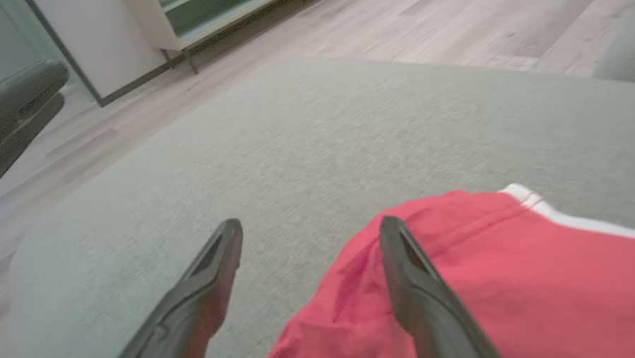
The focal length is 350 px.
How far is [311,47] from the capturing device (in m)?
1.66

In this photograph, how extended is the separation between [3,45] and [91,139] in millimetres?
1303

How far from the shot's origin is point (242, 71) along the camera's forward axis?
169.6 cm

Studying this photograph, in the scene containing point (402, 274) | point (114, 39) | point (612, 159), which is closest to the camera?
point (402, 274)

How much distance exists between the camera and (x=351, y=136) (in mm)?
302

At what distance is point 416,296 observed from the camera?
0.258ft

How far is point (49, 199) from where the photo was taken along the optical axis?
129.4 cm

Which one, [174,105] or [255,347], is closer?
[255,347]

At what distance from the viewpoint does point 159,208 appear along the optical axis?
0.32 meters

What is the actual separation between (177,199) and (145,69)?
1.97 m

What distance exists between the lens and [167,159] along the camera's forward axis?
0.39 meters

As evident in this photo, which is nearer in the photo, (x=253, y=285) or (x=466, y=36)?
(x=253, y=285)

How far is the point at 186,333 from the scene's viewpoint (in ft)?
0.22

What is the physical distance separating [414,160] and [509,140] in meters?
0.06

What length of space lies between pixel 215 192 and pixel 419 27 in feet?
4.68

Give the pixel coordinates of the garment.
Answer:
[560,313]

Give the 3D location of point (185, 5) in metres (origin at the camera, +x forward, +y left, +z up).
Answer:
(1.925, 0.722, 0.946)

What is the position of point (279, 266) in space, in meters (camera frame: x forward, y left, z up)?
(0.215, 0.024, -0.055)
